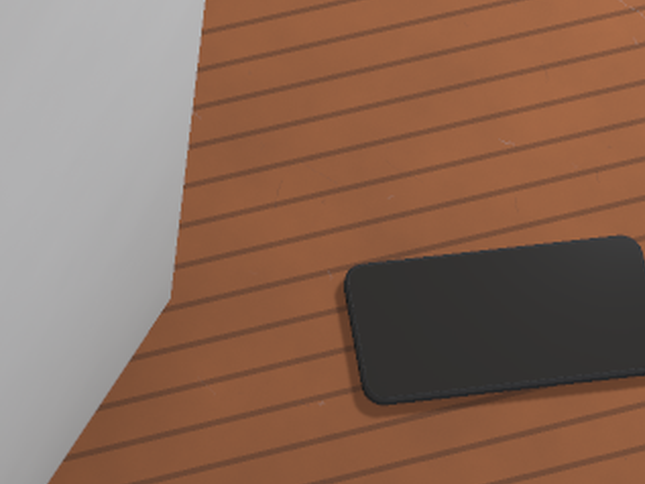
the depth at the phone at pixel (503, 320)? around 1093 millimeters
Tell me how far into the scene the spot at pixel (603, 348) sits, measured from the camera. around 1093 millimeters
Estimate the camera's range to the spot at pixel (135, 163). around 854 millimeters
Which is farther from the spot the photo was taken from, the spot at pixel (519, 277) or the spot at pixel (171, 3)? the spot at pixel (519, 277)
